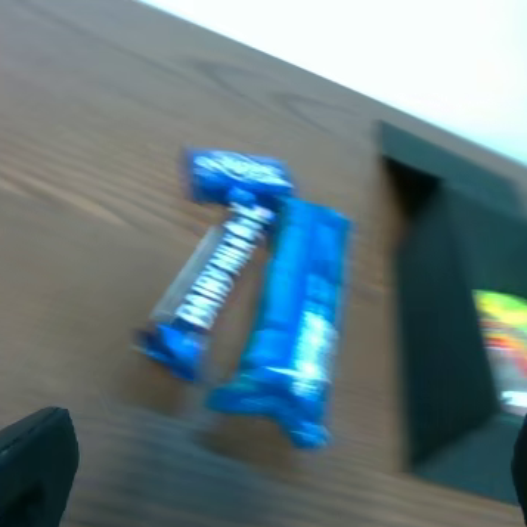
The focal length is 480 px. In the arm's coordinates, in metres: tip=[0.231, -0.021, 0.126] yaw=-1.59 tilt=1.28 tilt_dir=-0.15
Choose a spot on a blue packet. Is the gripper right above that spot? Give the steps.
Blue packet: at (279, 386)
Spot straight below the gripper: below the picture
Gap right in the picture: about 0.039 m
Gap up in the picture: about 0.077 m
Picture right, in the arm's axes = (cos(yaw), sin(yaw)) = (cos(-1.59), sin(-1.59)) = (-0.019, -1.000)
Picture up, in the arm's axes = (-sin(yaw), cos(yaw)) = (1.000, -0.019)
Move = gap right * picture right + gap up * picture up = 0.039 * (-0.019, -1.000) + 0.077 * (1.000, -0.019) = (0.076, -0.040) m
New position = tip + move = (0.231, -0.021) + (0.076, -0.040) = (0.307, -0.061) m
Distance to move = sqrt(0.076^2 + (-0.040)^2) = 0.086 m
Lined up (within 0.02 m)? 0.086 >= 0.02, so no
